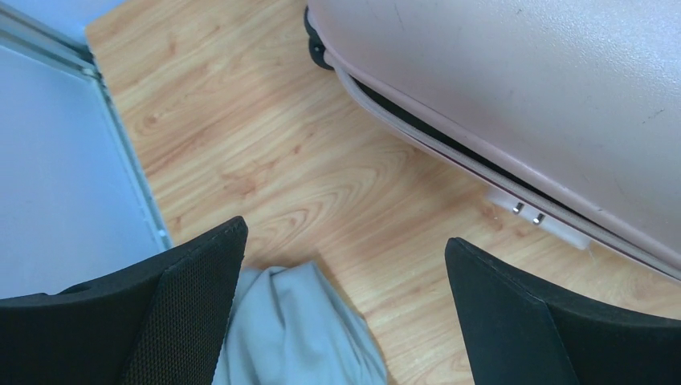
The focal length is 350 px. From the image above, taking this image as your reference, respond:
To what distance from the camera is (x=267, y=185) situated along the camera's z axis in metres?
0.380

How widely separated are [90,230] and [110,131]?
155 millimetres

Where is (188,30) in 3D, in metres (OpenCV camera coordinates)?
(-0.186, -0.196, 0.404)

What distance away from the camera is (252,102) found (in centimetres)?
38.8

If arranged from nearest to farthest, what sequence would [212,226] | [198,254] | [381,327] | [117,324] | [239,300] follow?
[117,324] → [198,254] → [239,300] → [381,327] → [212,226]

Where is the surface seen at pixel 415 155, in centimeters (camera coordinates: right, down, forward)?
(7.1, -4.2, 35.6)

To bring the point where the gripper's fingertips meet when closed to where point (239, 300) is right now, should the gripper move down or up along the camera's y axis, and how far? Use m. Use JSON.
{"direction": "down", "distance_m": 0.079}

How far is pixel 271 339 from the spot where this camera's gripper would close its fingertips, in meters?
0.203

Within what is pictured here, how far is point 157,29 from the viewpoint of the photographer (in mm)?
411

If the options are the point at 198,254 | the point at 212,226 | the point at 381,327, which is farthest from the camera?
the point at 212,226

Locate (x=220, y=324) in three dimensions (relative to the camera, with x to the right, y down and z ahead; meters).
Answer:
(-0.050, 0.051, 0.136)

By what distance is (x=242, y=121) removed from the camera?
1.273ft

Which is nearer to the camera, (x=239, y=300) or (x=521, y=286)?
(x=521, y=286)

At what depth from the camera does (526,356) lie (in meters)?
0.086

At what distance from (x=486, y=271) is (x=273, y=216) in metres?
0.294

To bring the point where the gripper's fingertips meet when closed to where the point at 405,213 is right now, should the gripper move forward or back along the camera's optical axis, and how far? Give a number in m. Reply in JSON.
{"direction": "forward", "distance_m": 0.205}

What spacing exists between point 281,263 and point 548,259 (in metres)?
0.268

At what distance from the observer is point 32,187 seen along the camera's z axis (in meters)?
0.330

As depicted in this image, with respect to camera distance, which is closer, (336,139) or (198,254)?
(198,254)

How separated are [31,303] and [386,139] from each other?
324mm

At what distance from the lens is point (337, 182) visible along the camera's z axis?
0.368 metres

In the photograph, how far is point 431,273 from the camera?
34.7cm

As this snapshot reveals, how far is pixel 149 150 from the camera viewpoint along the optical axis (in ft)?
1.329

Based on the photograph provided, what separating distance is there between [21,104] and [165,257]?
1.309 ft

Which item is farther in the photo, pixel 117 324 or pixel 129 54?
pixel 129 54

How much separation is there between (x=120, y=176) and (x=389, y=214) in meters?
0.344

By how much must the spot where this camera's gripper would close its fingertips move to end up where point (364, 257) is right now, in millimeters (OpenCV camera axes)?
(20, 45, 210)
